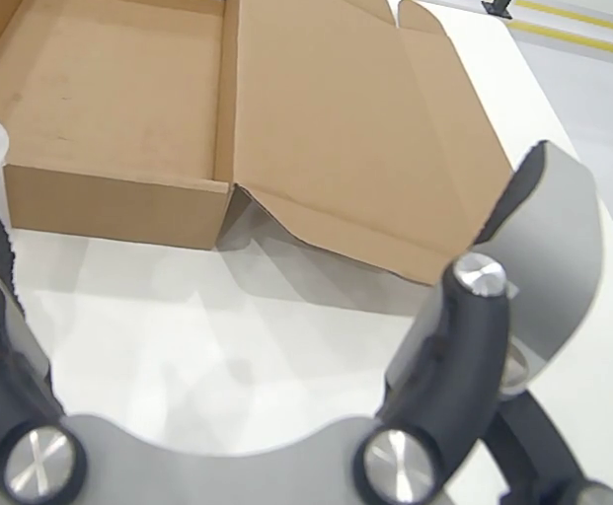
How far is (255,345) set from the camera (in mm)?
296

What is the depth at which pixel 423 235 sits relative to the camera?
34.6 centimetres

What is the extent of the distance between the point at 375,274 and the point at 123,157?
199 millimetres

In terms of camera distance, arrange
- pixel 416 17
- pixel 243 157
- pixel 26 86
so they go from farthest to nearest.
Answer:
pixel 416 17 → pixel 26 86 → pixel 243 157

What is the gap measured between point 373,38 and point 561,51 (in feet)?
7.545

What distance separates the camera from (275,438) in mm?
275

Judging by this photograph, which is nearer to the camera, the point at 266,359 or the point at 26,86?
the point at 266,359

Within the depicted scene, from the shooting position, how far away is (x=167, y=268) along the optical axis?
302mm

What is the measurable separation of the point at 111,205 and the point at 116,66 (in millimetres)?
179

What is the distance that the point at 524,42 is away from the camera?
226.6 cm

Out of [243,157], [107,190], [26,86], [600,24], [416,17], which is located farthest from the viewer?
[600,24]

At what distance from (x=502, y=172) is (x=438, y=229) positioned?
122mm

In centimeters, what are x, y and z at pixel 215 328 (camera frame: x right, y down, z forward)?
(-5.4, 4.6, 29.3)

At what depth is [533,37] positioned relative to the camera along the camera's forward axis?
232.0 centimetres

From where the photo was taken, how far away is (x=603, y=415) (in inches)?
13.54

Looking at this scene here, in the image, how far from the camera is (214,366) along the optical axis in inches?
11.12

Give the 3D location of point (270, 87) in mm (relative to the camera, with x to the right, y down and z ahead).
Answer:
(-23, -117, 327)

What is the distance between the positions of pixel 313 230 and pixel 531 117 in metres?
0.351

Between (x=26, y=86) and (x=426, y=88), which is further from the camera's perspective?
(x=426, y=88)

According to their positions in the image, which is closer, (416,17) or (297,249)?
(297,249)

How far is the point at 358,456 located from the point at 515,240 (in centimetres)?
5.1

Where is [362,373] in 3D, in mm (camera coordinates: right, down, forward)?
(32, 70, 308)

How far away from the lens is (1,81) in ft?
1.084
